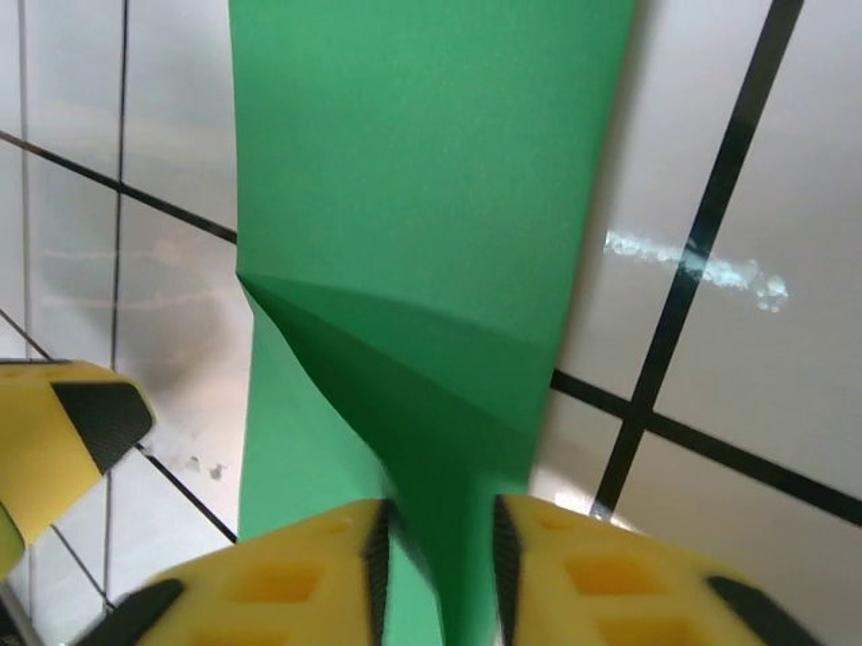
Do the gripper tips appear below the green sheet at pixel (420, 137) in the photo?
Yes
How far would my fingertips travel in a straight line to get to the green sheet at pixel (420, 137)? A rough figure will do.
Roughly 8 cm
